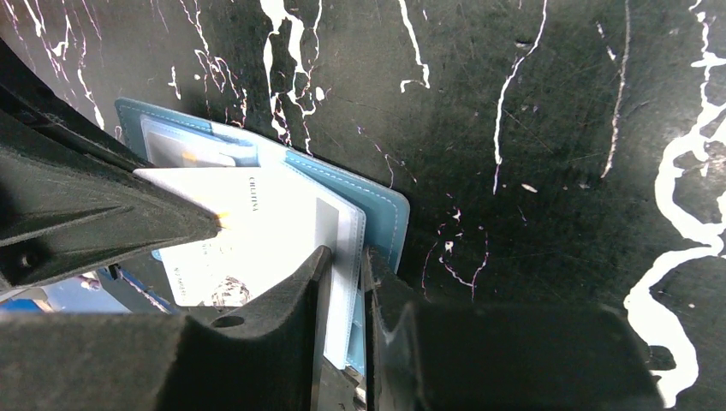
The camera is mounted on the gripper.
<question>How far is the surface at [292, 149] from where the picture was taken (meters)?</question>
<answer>0.156 metres</answer>
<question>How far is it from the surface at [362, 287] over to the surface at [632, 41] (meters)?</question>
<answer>0.105 metres</answer>
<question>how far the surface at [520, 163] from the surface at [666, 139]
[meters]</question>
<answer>0.034 metres</answer>
